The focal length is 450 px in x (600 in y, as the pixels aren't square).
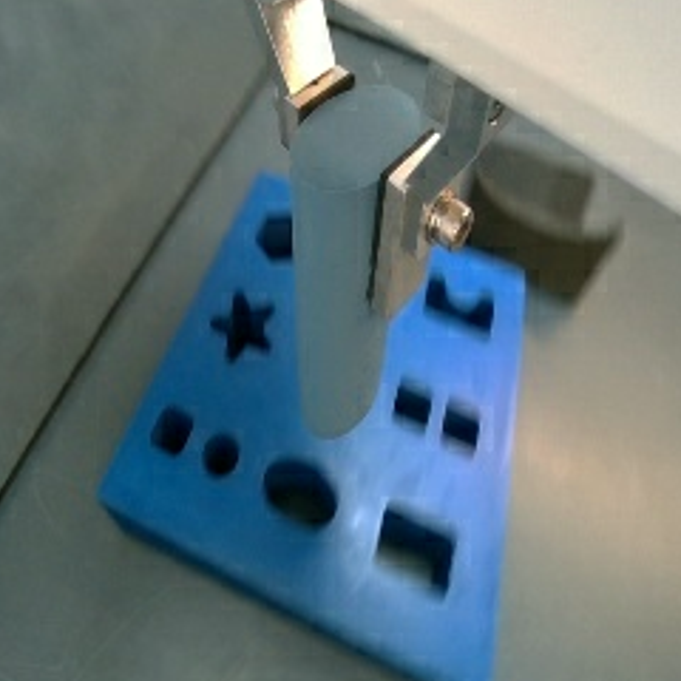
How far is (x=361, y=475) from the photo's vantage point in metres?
0.27

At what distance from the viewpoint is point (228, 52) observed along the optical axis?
477mm

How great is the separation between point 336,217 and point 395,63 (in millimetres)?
495

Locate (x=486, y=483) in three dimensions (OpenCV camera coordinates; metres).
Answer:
(0.089, 0.066, 0.274)

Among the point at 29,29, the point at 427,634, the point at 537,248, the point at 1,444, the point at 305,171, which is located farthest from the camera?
the point at 537,248

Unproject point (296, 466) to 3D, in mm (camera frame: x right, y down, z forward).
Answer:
(-28, 59, 277)

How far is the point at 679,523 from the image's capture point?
1.078 ft

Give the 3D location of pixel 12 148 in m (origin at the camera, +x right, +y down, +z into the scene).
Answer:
(-0.226, -0.099, 0.297)

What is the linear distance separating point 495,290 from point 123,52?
0.34m

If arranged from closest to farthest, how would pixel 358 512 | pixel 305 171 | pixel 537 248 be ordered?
pixel 305 171
pixel 358 512
pixel 537 248

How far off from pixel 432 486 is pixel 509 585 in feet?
0.28

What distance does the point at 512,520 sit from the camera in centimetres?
31.6

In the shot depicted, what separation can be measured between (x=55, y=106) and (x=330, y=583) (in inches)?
12.59

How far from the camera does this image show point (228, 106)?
0.48 meters

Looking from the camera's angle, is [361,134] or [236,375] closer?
[361,134]

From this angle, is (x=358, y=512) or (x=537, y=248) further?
(x=537, y=248)

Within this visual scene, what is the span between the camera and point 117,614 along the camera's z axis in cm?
26.6

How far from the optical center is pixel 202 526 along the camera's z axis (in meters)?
0.25

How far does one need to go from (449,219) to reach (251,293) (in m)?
0.23

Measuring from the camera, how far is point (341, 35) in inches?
22.24

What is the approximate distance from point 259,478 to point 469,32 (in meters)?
0.23

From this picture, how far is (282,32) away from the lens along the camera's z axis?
0.12 m

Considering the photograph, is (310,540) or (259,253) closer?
(310,540)
